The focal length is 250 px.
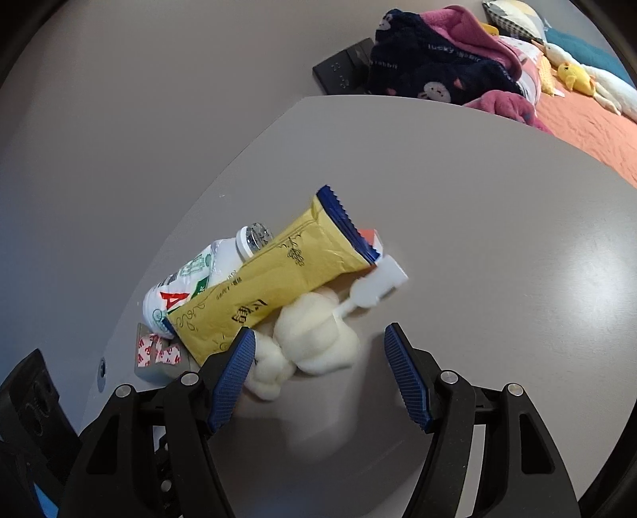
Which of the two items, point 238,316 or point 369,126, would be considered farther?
point 369,126

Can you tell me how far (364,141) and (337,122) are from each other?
0.06 meters

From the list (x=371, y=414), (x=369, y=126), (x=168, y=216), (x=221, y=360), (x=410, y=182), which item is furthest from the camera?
(x=168, y=216)

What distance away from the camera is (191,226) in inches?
11.14

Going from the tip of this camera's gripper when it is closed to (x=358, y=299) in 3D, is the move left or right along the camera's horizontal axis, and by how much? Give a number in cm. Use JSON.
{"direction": "right", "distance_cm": 2.0}

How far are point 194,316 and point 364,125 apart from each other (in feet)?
0.77

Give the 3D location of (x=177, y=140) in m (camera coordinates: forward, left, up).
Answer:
(0.251, 0.188, 0.169)

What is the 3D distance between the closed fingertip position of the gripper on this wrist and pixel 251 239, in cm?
7.2

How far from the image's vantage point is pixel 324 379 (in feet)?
0.42

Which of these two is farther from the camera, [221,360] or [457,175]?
[457,175]

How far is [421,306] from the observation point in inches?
4.84

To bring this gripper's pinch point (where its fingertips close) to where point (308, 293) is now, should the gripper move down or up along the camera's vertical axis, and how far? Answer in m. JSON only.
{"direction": "up", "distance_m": 0.023}

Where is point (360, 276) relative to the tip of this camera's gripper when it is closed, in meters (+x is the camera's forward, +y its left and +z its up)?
(0.005, -0.022, 0.032)

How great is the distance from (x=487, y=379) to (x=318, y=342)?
0.290ft

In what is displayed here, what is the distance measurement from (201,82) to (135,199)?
17.9cm

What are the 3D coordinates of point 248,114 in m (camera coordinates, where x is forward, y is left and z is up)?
(0.296, 0.104, 0.225)

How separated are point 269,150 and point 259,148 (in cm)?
2.8

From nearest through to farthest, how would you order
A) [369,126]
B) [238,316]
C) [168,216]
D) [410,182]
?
[238,316], [410,182], [369,126], [168,216]

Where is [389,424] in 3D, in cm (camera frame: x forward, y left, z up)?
(10.1, -3.6, -7.9)

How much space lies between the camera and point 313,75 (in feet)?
1.04

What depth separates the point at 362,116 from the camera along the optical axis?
0.758 feet

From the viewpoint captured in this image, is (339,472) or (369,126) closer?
(339,472)

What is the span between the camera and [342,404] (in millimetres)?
117

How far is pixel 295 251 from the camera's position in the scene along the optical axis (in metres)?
0.12

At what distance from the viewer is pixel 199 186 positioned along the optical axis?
307 mm

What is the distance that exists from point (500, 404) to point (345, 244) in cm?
10.1

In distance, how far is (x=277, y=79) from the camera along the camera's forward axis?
0.29 metres
